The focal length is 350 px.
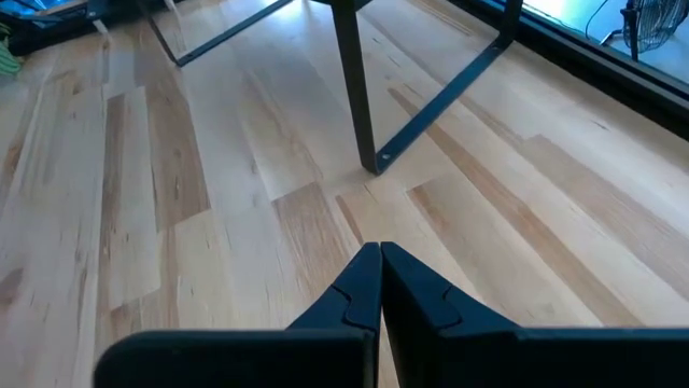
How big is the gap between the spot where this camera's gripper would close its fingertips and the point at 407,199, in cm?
14.1

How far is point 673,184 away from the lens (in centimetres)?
22.0

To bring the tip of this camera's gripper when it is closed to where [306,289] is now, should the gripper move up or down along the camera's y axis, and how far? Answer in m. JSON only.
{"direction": "down", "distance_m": 0.040}

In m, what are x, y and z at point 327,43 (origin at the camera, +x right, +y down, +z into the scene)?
(-0.028, -0.173, 0.398)

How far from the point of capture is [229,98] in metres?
0.361

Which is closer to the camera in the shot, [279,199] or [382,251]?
[382,251]

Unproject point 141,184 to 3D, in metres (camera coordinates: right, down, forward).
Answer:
(-0.183, -0.009, 0.301)

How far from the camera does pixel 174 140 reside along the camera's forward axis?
1.087 ft

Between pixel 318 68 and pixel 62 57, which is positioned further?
pixel 62 57

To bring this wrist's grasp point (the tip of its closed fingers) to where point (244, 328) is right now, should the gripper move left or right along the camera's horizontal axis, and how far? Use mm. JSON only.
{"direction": "left", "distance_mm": 74}

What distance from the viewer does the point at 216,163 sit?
0.303 m

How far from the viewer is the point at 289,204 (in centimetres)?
26.1

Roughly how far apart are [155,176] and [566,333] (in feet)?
1.096

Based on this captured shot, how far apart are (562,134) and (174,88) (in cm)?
38.7

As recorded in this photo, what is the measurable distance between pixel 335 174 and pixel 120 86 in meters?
0.321

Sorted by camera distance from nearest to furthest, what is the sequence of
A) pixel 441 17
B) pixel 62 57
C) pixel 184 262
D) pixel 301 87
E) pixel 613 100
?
pixel 184 262
pixel 613 100
pixel 301 87
pixel 441 17
pixel 62 57

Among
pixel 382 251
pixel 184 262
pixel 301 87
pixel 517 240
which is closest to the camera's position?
pixel 382 251

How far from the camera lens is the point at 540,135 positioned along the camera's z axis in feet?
0.864

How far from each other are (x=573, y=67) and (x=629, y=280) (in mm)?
194

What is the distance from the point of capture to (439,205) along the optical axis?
239 mm

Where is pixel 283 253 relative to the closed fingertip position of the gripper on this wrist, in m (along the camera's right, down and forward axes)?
(-0.056, 0.021, 0.126)

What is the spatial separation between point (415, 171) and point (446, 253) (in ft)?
0.231

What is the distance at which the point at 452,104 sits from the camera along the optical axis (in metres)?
0.301

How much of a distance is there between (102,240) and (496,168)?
30.3 centimetres

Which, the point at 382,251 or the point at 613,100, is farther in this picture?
the point at 613,100

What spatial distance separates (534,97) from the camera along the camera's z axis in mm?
289

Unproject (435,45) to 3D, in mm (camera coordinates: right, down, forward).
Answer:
(86, -154, 361)
